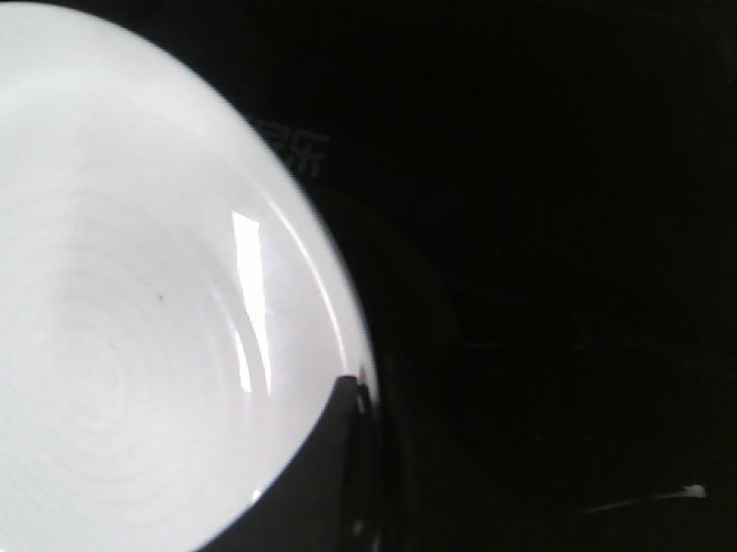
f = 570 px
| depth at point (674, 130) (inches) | 7 |
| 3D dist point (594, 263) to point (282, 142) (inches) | 4 |
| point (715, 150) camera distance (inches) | 6 |
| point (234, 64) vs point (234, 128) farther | point (234, 64) |
